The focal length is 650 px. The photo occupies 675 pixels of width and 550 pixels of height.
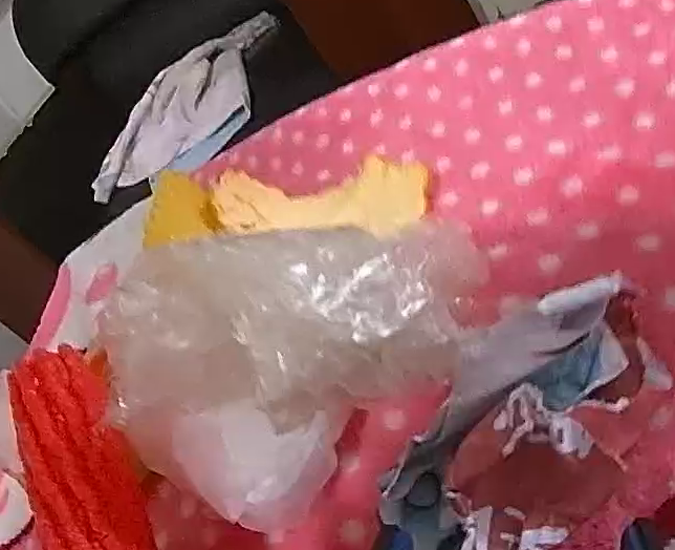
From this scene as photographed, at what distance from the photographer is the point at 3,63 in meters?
1.52

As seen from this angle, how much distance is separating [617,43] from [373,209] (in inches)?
4.36

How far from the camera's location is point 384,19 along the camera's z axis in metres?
0.72

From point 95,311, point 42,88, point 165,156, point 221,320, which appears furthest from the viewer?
point 42,88

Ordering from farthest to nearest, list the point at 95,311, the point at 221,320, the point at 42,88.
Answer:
the point at 42,88 > the point at 95,311 > the point at 221,320

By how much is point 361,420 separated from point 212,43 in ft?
3.38

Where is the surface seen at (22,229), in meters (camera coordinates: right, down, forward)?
(-0.512, -0.088, 0.951)

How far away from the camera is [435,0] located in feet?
2.29

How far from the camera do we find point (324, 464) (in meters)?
0.16

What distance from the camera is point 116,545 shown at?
4.97 inches

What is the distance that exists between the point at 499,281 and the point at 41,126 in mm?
1101

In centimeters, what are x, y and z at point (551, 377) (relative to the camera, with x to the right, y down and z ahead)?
(4.3, 2.1, 12.5)

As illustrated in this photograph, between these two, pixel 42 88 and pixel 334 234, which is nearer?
pixel 334 234

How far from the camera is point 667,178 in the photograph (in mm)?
167

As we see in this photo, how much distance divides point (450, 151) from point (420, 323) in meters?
0.12

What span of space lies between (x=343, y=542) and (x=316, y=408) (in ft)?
0.17

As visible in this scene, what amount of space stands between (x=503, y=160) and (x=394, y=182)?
1.50 inches

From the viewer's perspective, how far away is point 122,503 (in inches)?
5.34

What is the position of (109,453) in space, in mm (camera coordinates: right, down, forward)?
(-55, 39, 142)

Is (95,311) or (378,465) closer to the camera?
(378,465)

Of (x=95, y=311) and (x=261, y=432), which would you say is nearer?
(x=261, y=432)

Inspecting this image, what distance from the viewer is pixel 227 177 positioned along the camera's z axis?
241 millimetres

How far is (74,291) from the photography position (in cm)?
39.4
